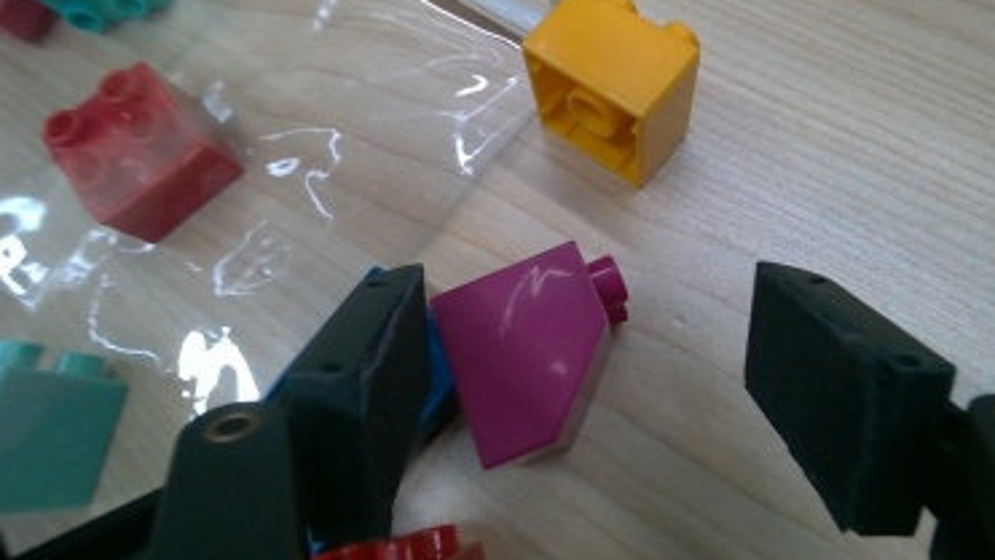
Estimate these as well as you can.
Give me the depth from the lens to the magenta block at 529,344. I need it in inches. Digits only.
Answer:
4.0
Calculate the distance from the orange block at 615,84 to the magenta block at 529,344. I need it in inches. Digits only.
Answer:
2.1
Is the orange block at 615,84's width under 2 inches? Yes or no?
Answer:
Yes.
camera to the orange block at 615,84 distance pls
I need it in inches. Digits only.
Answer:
4.4
